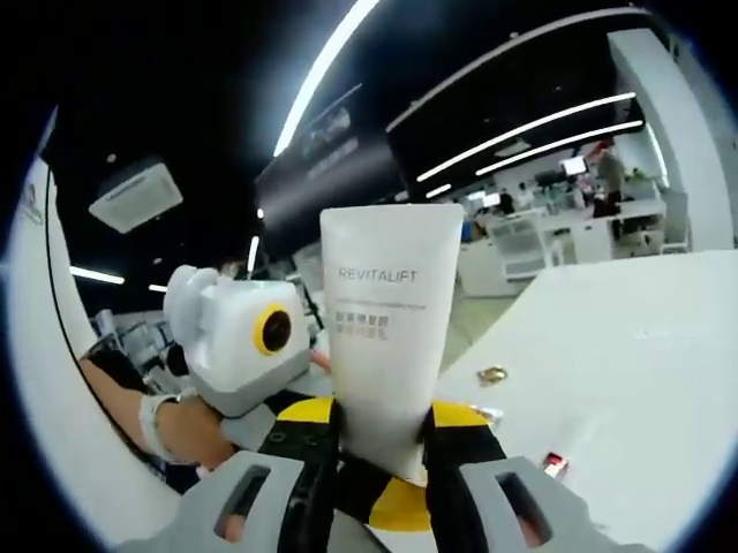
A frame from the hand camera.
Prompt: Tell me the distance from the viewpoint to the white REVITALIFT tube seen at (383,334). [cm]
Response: 7.7 cm.

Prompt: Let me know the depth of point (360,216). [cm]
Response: 7.3 cm.

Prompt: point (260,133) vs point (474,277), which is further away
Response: Point (474,277).

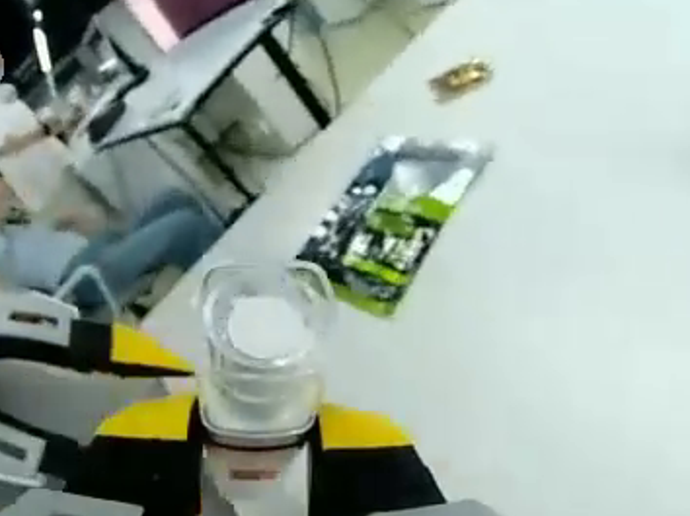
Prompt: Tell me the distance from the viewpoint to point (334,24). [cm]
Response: 319.4 cm.

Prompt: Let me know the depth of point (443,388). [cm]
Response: 20.5 cm.

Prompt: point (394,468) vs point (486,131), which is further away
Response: Point (486,131).

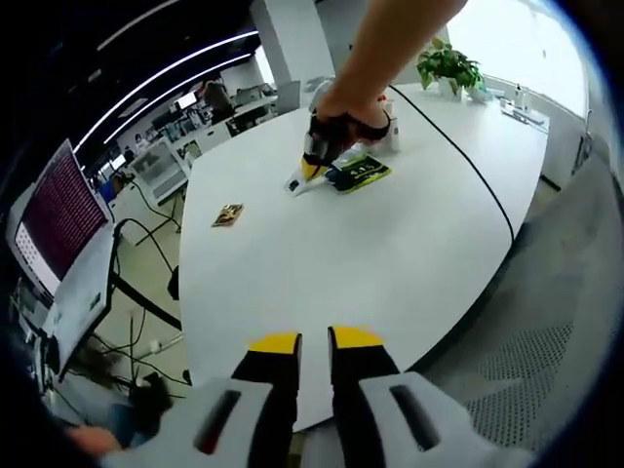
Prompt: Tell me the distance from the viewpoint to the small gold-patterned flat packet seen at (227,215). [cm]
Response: 40.5 cm.

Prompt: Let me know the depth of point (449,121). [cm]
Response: 51.4 cm.

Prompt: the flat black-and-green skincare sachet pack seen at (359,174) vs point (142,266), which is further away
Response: Point (142,266).

